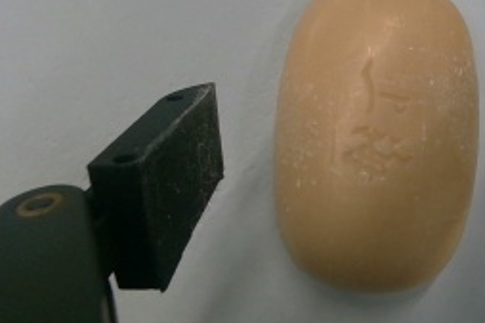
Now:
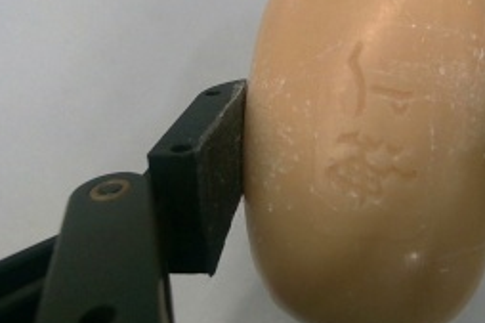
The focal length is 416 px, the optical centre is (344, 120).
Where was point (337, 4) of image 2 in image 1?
moved
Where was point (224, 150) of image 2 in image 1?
on the gripper
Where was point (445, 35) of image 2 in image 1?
moved
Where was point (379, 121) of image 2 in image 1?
moved
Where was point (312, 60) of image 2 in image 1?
moved
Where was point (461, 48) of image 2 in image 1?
moved
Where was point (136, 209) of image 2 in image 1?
on the gripper
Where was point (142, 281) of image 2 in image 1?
on the gripper
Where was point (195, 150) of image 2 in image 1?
on the gripper
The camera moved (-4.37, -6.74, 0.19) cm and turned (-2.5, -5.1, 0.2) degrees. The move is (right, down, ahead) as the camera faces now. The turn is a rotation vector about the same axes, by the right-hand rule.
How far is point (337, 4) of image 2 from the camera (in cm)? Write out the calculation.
In image 1: it moved, so can't triangulate
Estimated depth ≈ 8.5 cm
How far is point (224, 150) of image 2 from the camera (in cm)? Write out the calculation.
In image 1: it moves with the camera, so can't triangulate
Estimated depth ≈ 8.4 cm
